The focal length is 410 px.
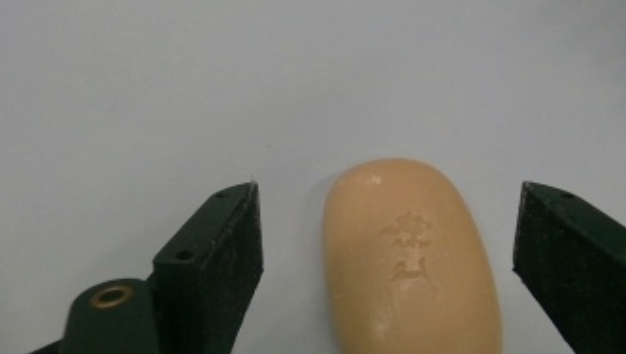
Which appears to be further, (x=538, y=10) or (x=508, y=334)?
(x=538, y=10)

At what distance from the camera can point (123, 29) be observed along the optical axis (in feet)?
0.78

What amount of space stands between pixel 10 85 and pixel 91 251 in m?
0.11

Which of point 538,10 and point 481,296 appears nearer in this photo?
point 481,296

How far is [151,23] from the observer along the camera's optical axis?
9.43 inches

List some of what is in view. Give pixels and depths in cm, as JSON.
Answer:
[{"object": "soap", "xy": [411, 287], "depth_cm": 12.7}]

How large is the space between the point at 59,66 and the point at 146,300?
0.20 m

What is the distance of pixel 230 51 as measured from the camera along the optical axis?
0.742ft

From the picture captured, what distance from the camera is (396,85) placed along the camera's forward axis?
0.21m

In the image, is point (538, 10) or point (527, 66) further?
point (538, 10)

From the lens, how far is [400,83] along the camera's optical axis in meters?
0.21

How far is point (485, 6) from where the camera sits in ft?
0.81

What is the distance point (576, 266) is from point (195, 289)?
69 millimetres

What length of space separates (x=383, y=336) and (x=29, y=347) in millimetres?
122

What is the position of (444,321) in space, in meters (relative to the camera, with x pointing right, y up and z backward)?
(0.040, -0.045, -0.122)

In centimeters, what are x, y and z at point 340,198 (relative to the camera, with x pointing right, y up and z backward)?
(1.0, -0.8, -15.3)

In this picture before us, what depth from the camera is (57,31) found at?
0.777 feet

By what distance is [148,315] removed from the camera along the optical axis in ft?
0.20
